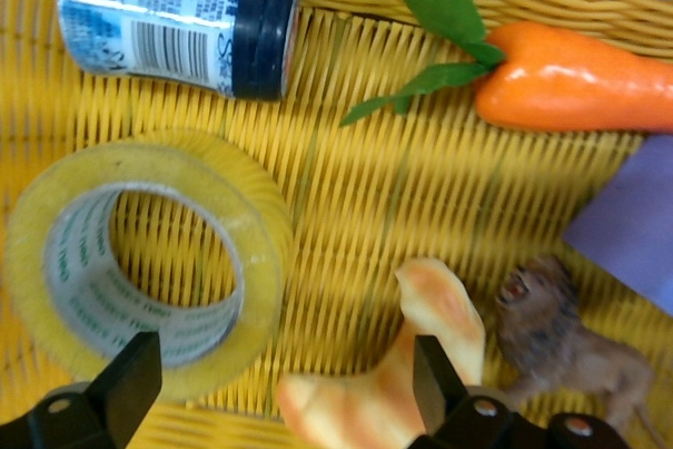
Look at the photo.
<question>Which way — right or left — should the gripper move to line up with the toy lion @ (x=567, y=335)?</question>
<answer>right</answer>
<question>how far and which way, in camera directions (left/right, up/down, forward/back), is the toy lion @ (x=567, y=335) from the purple block @ (x=633, y=225)? In mm, please. Count right and down and forward as positive.</question>
<answer>(-16, 51, 19)</answer>
